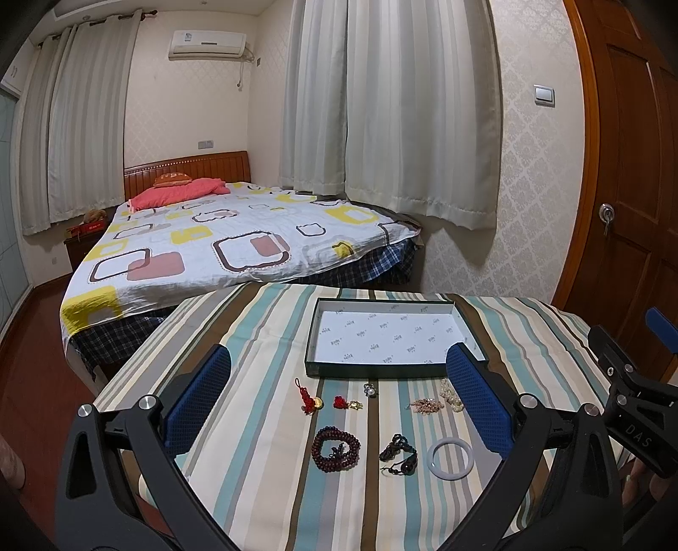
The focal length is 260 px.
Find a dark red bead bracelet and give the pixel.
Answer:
(336, 450)

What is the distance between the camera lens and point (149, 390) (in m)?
0.338

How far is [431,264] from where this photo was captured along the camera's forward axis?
4.142ft

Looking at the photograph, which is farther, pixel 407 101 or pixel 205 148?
pixel 205 148

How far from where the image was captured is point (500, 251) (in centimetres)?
95.9

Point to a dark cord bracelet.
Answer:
[398, 454]

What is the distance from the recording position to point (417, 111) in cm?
96.5

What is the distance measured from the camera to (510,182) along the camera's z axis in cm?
83.9

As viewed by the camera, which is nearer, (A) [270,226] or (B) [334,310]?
(B) [334,310]

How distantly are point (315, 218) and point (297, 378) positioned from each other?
0.884 meters

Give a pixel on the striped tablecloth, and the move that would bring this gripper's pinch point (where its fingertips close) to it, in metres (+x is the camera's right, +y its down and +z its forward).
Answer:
[263,488], offset (-0.093, 0.230, 0.100)

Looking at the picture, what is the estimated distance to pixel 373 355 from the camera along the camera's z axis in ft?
1.557

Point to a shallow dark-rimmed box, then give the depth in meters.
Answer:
(312, 339), 0.495 meters

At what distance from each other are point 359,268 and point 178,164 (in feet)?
7.411

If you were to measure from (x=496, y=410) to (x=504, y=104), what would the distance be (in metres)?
1.161

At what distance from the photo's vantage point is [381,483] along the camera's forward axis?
245 mm

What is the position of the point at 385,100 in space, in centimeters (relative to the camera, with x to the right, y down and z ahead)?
(22.2, -83.0, 103.9)

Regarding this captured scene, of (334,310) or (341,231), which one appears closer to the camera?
(334,310)

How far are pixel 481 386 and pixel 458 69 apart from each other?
1147mm

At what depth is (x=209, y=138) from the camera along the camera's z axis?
2.276 m

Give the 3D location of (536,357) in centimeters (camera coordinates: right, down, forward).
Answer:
(43.5, 18.6, 43.1)

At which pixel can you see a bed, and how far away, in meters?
(220, 246), 0.855 meters

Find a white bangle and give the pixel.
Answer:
[450, 458]
